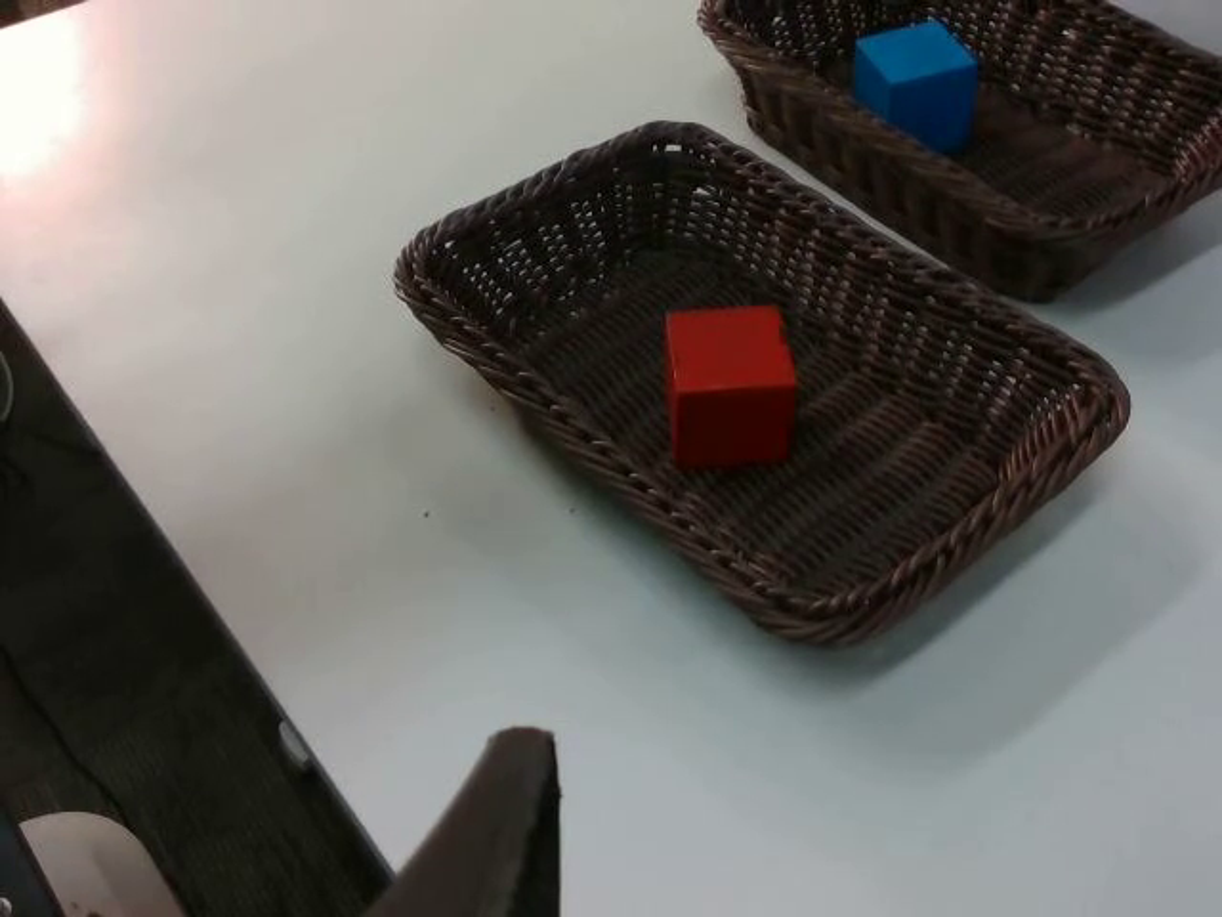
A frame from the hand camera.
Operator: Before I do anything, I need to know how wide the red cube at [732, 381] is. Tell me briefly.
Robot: Probably around 5.2 cm.
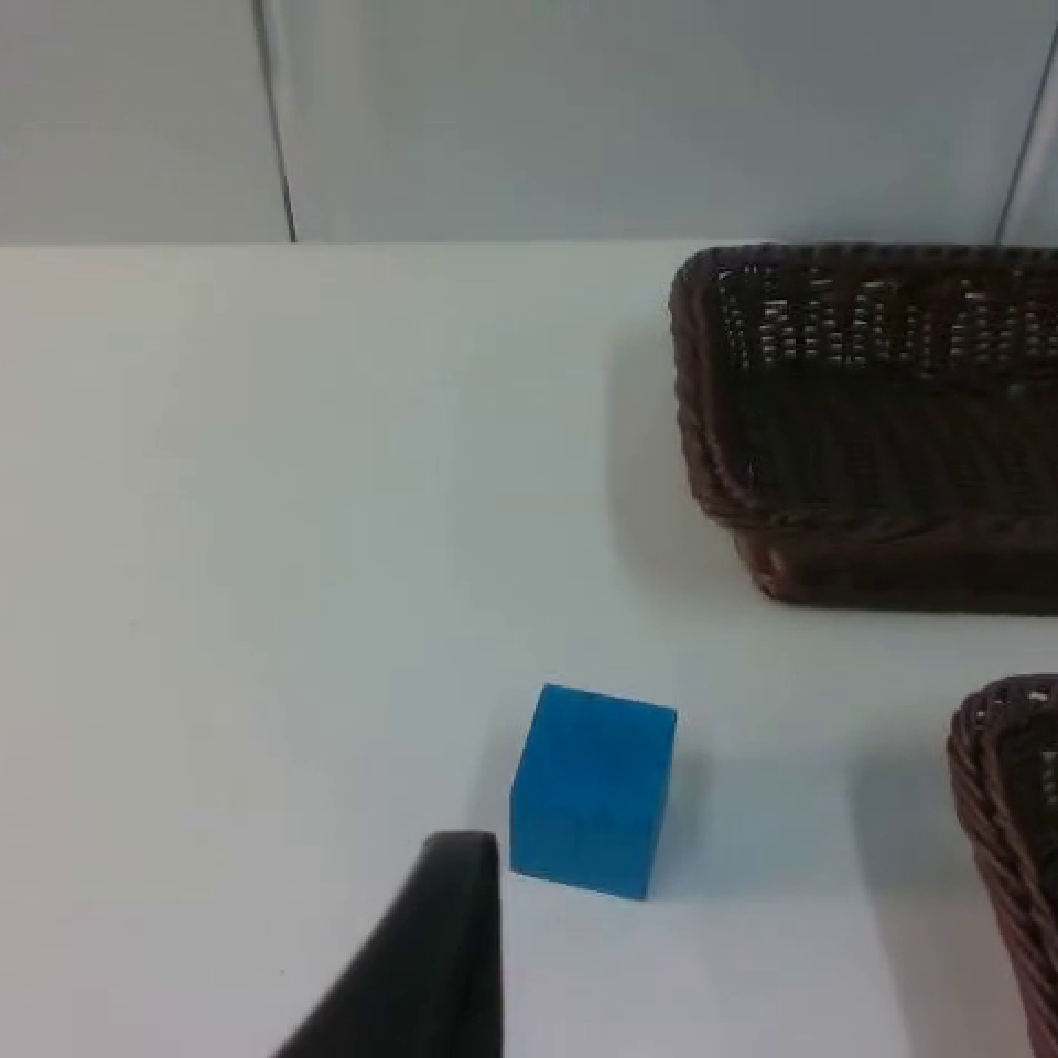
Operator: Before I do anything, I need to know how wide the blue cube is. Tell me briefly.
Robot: Probably around 5.0 cm.
